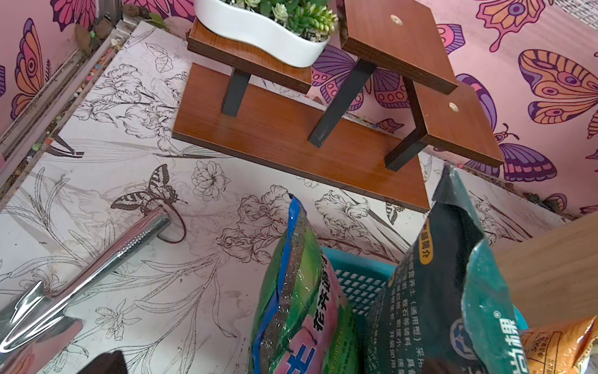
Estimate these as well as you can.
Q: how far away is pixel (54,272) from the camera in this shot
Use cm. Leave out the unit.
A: 30.5
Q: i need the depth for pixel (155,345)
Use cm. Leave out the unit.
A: 31.4
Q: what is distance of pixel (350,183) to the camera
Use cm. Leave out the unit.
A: 54.0
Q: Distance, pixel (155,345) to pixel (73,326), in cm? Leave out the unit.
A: 8.0
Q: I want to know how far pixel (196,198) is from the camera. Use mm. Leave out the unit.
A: 414
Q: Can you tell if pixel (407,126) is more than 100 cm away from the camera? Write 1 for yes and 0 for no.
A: 0
